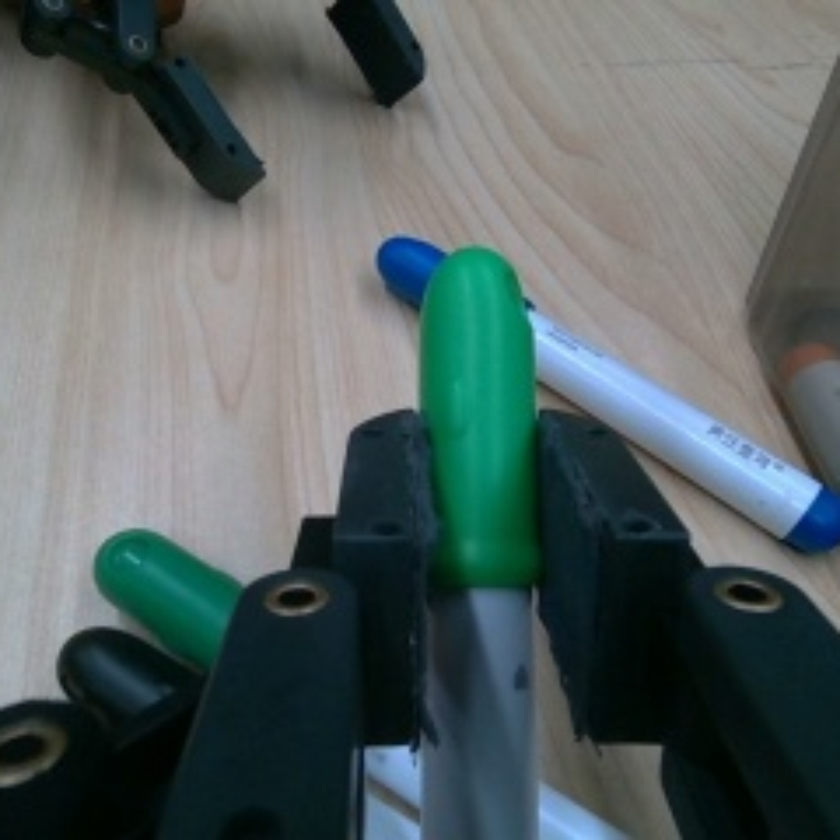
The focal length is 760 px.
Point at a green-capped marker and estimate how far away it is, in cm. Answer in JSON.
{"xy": [176, 593], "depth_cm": 14.0}
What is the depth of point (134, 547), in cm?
14.9
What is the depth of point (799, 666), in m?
0.058
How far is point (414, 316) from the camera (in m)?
0.213
